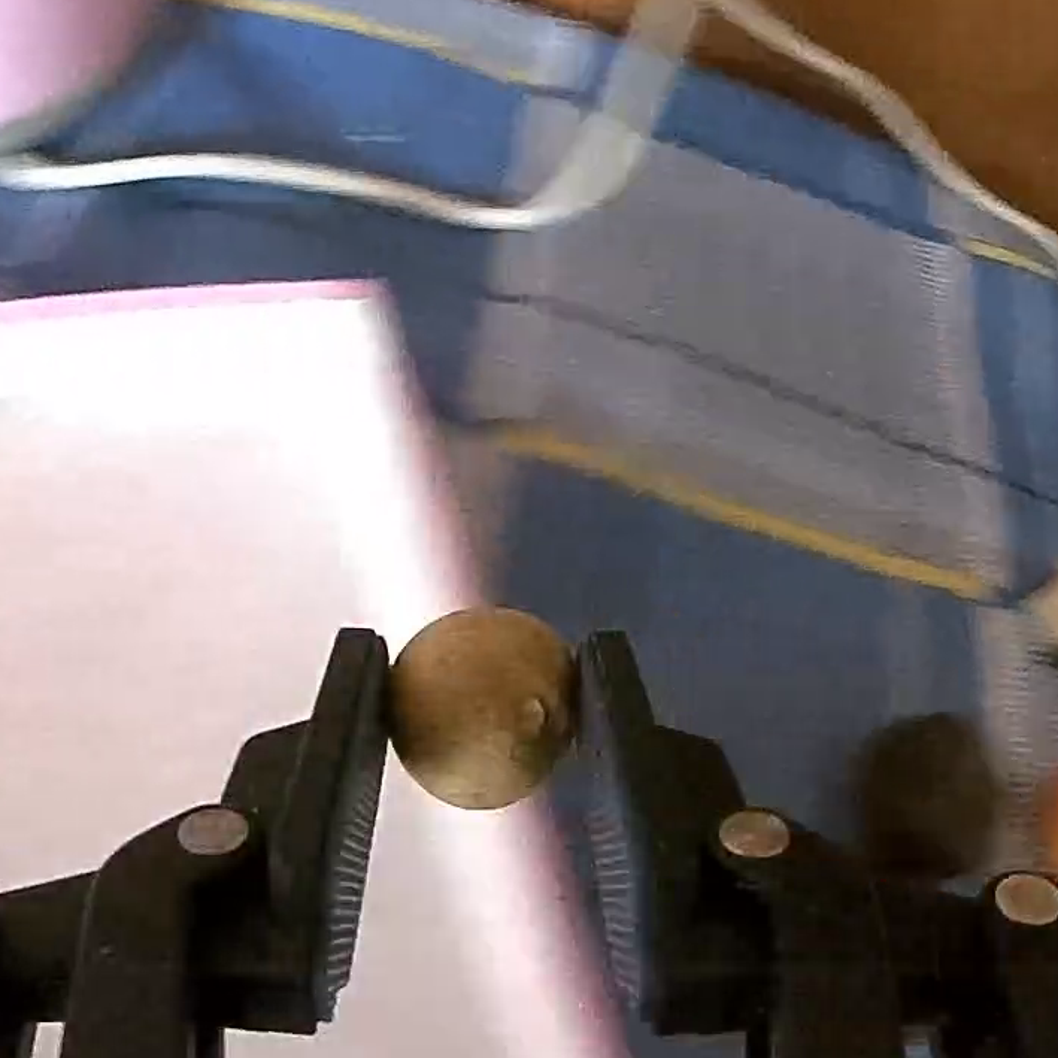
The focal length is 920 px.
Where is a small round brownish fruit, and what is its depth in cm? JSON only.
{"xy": [484, 725], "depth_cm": 10.9}
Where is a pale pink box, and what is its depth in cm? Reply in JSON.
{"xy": [6, 509], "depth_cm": 18.9}
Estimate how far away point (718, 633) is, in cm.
22.5
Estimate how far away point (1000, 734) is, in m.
0.233
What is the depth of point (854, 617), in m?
0.241
